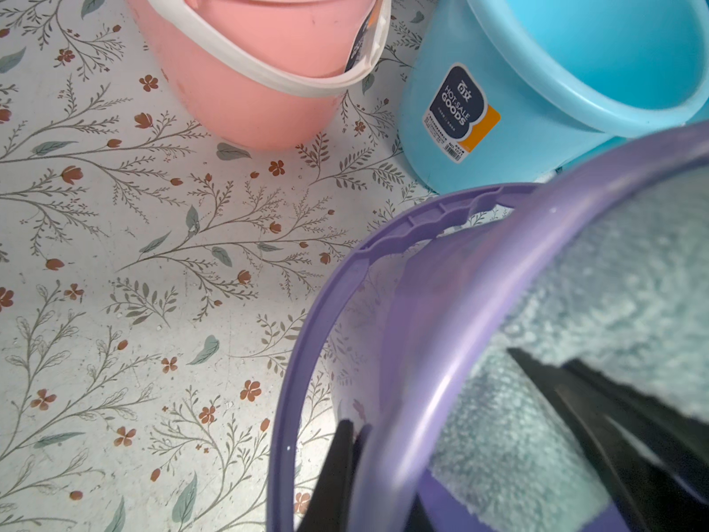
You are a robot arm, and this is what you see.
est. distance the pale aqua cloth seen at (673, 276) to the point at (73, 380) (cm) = 33.8
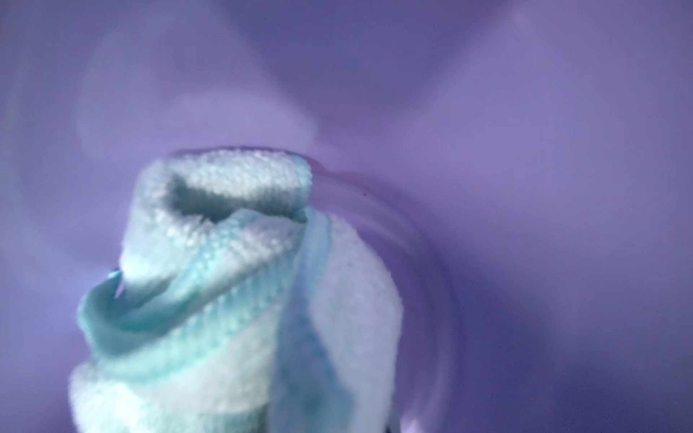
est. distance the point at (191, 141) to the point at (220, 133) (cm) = 0.8
